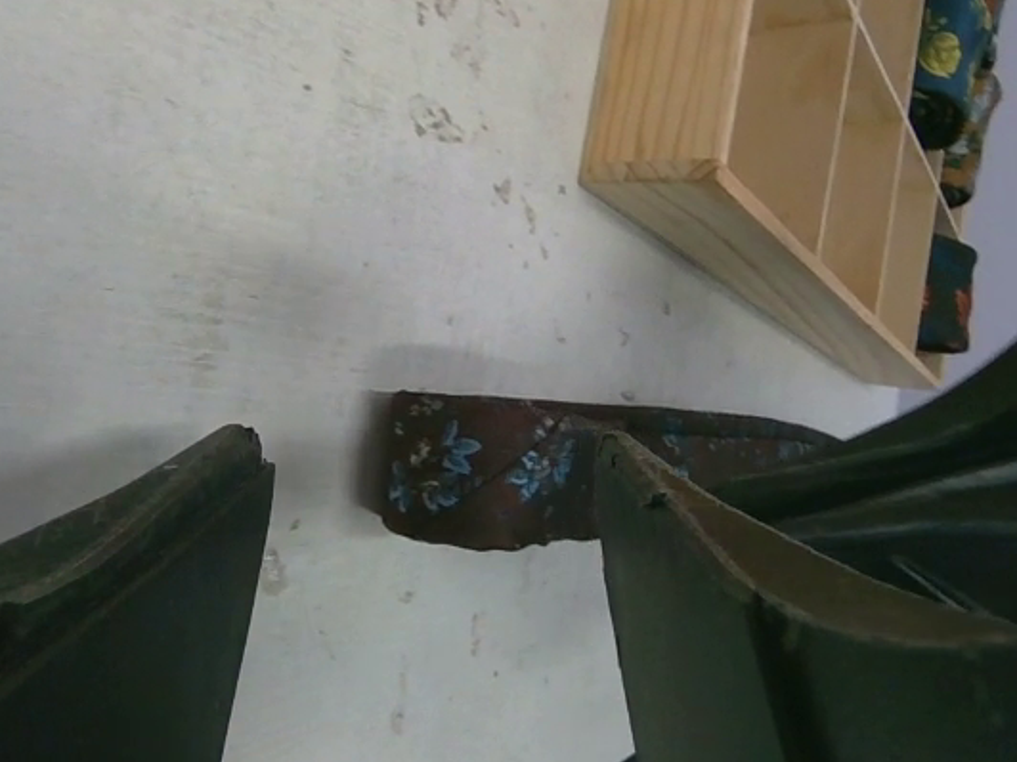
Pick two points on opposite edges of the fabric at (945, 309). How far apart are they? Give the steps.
Physical span: about 7.4 cm
Endpoints: (942, 351), (952, 239)
Span in the image = sqrt((952 - 942)^2 + (351 - 239)^2) = 112 px
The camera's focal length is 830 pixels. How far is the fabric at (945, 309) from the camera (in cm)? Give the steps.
Distance from the camera = focal length * physical span / span in the image = 830 * 7.4 / 112 = 54.8 cm
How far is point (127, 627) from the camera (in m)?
0.088
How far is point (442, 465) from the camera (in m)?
0.193
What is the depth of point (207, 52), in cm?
16.9
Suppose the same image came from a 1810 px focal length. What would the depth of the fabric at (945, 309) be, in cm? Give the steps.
Distance from the camera = focal length * physical span / span in the image = 1810 * 7.4 / 112 = 119.6 cm
